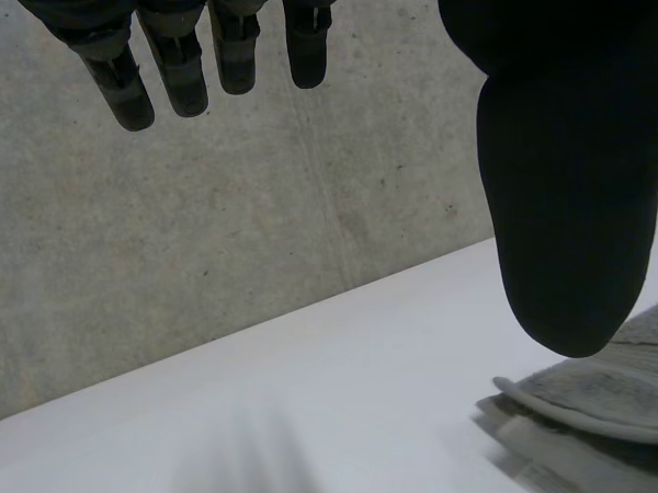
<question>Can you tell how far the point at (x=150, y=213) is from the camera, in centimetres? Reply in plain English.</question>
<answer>Along the camera's viewing axis, the point at (x=150, y=213) is 58.7 centimetres out.</answer>
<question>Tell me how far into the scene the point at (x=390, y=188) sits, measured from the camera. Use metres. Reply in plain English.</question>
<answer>The distance between the lens and the point at (x=390, y=188) is 0.700 metres.</answer>
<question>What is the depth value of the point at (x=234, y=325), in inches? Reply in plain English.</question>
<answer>From where the picture was taken, the point at (x=234, y=325) is about 25.4 inches away.</answer>
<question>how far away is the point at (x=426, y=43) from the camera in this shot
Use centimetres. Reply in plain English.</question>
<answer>From the lens, the point at (x=426, y=43) is about 68.7 centimetres away.</answer>
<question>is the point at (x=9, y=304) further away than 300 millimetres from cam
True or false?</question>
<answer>True</answer>
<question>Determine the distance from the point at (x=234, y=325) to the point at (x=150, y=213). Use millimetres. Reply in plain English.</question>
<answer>Between the point at (x=234, y=325) and the point at (x=150, y=213), the distance is 203 millimetres.</answer>
